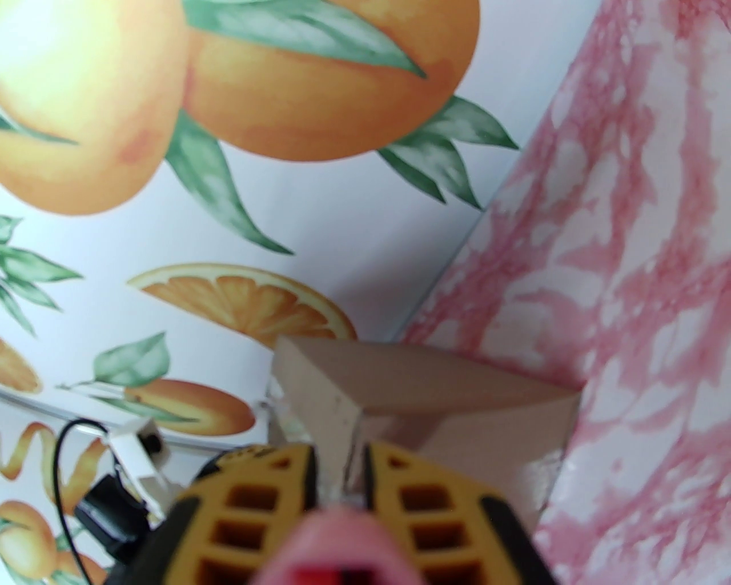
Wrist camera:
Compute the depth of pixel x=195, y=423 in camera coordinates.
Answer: 72.3 cm from the camera.
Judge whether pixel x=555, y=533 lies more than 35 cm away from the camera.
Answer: Nope.
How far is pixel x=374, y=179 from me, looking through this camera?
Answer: I'd estimate 35.4 cm.
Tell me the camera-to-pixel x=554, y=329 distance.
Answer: 25.2 cm or so.
